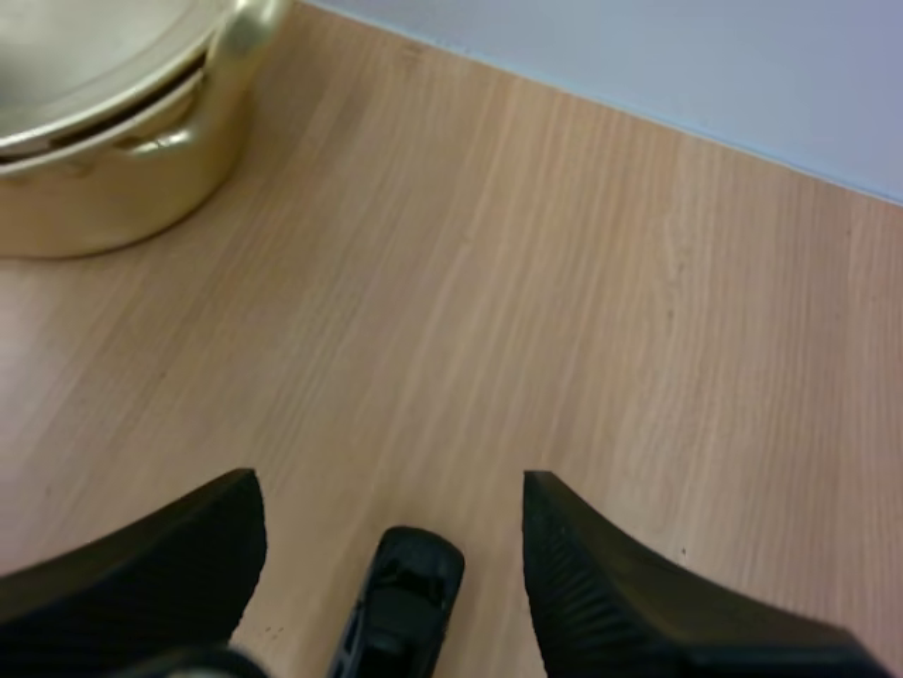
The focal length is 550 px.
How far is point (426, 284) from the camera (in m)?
0.210
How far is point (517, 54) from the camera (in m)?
0.247
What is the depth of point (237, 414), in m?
0.185
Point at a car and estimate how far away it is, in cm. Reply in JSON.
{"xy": [402, 595], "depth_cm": 15.3}
